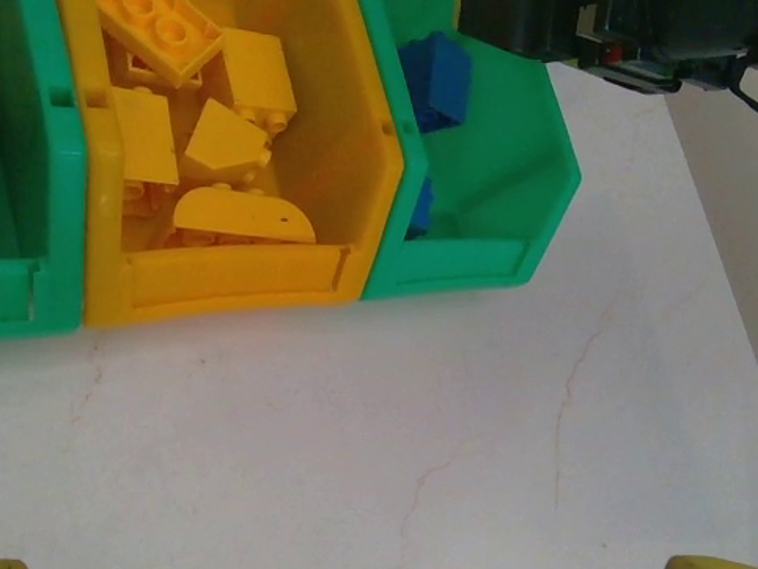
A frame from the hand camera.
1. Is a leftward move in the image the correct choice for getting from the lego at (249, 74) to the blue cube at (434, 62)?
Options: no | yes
no
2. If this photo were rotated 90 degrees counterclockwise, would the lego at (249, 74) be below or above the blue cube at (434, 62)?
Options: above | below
below
